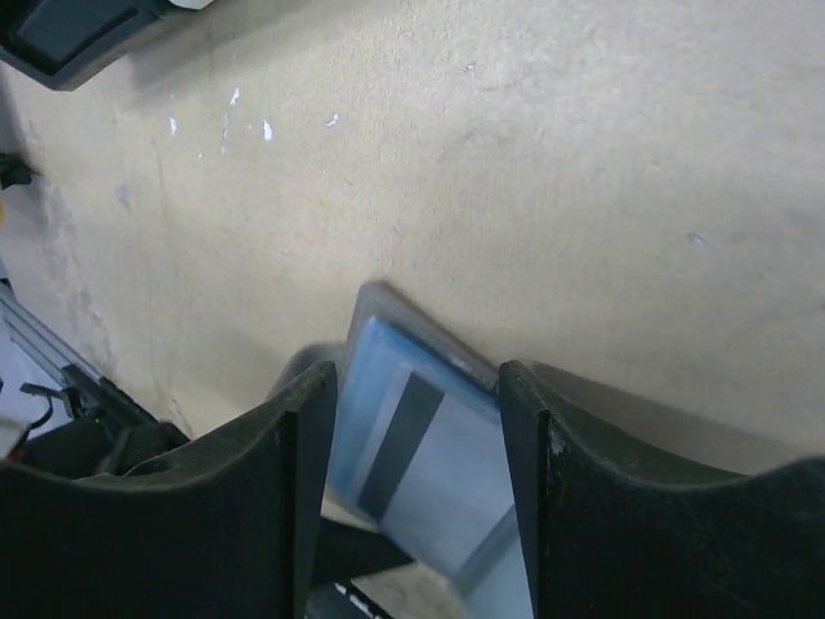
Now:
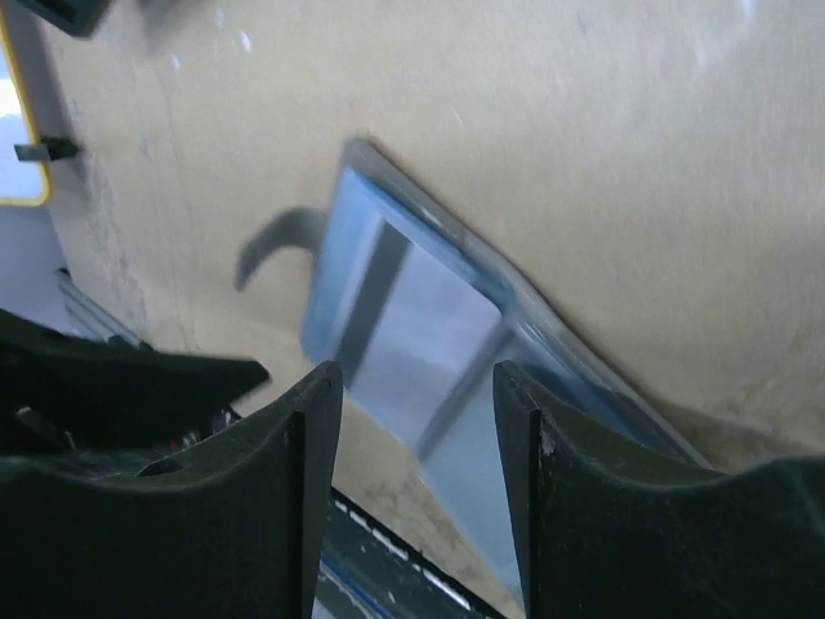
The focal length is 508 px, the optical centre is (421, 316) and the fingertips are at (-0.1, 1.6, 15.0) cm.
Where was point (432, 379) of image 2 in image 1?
[470, 520]
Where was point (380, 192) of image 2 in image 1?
[407, 342]
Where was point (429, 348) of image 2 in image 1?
[465, 491]
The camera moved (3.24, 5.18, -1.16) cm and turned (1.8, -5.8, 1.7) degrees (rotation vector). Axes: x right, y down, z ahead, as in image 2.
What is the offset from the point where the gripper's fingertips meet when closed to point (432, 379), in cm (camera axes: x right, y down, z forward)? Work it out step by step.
Same point in image 1: (470, 520)
Lens distortion: small
Corrected for the turn = (470, 520) rotated by (-1.8, 5.8, -1.7) degrees = (530, 540)
Disparity in y = 540 − 379 = 161 px
Pixels from centre = 540 − 316 = 224 px
Depth = (focal length × move down − pixels from centre × move ahead) ÷ disparity = (508 × 5.18 − 224 × (-1.16)) ÷ 161 = (2631.44 − (-259.84)) ÷ 161 = 2891.28 ÷ 161 = 18.0 cm
Right of the camera = (x − centre x) × depth ÷ focal length = (432 − 421) × 18.0 ÷ 508 = 0.4 cm
Down from the camera = (y − centre y) × depth ÷ focal length = (379 − 316) × 18.0 ÷ 508 = 2.2 cm
From the fingertips = (right, down, depth) − fingertips = (0.4, 2.2, 18.0) − (-0.1, 1.6, 15.0) = (0.5, 0.6, 3.0) cm
Would the fingertips close on that exact spot? no
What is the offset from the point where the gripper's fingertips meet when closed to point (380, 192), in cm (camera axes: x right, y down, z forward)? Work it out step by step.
Same point in image 1: (407, 342)
Lens distortion: small
Corrected for the turn = (407, 342) rotated by (-1.8, 5.8, -1.7) degrees = (460, 358)
Disparity in y = 358 − 192 = 166 px
Pixels from centre = 358 − 316 = 42 px
Depth = (focal length × move down − pixels from centre × move ahead) ÷ disparity = (508 × 5.18 − 42 × (-1.16)) ÷ 166 = (2631.44 − (-48.72)) ÷ 166 = 2680.16 ÷ 166 = 16.1 cm
Right of the camera = (x − centre x) × depth ÷ focal length = (380 − 421) × 16.1 ÷ 508 = -1.3 cm
Down from the camera = (y − centre y) × depth ÷ focal length = (192 − 316) × 16.1 ÷ 508 = -3.9 cm
From the fingertips = (right, down, depth) − fingertips = (-1.3, -3.9, 16.1) − (-0.1, 1.6, 15.0) = (-1.2, -5.5, 1.1) cm
Would the fingertips close on that exact spot? no
